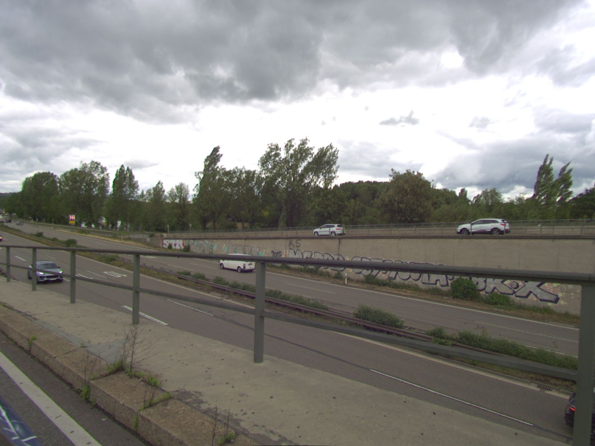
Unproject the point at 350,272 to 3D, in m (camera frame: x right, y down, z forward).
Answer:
(5.64, 5.11, 39.74)

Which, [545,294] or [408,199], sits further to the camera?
[408,199]

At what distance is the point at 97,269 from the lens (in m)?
42.2

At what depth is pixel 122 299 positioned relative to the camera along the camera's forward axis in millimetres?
28159

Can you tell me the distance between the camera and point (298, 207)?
214ft

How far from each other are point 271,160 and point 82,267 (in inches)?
1455

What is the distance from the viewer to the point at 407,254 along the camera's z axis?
35.5 meters

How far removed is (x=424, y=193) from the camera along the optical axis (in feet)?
152

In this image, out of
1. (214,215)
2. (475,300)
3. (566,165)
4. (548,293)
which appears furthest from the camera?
(214,215)

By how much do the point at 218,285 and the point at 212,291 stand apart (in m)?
0.91

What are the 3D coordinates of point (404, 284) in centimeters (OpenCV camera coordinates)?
(1024, 571, 3556)

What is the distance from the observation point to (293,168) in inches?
2428

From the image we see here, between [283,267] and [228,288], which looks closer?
[228,288]

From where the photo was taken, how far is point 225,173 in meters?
68.0

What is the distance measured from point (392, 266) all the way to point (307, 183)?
31396mm

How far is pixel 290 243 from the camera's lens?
45556 millimetres

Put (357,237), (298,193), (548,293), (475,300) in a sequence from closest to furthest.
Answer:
1. (548,293)
2. (475,300)
3. (357,237)
4. (298,193)

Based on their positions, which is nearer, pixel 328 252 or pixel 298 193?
pixel 328 252

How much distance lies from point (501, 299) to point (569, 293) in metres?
4.52

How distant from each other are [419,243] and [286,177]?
32250 mm

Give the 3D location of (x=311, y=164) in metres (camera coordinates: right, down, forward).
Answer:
(2.35, -9.62, 62.29)

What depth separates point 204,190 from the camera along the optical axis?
70091 mm

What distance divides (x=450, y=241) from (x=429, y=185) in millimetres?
14467
